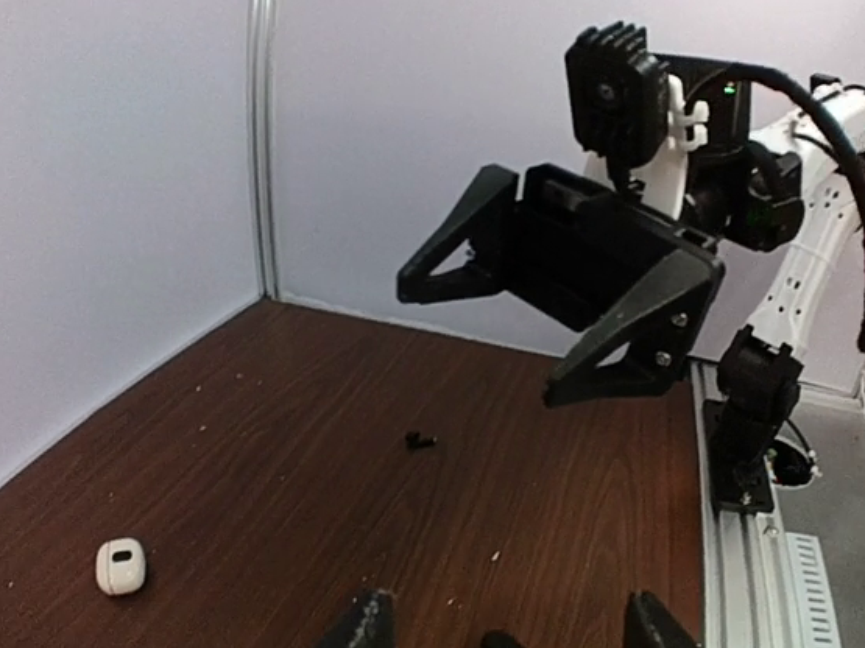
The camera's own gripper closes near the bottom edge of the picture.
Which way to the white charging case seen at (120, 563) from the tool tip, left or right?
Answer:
left
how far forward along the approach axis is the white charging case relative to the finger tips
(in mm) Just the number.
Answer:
157
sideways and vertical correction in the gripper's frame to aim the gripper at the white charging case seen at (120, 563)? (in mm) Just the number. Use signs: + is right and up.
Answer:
[-315, -208]
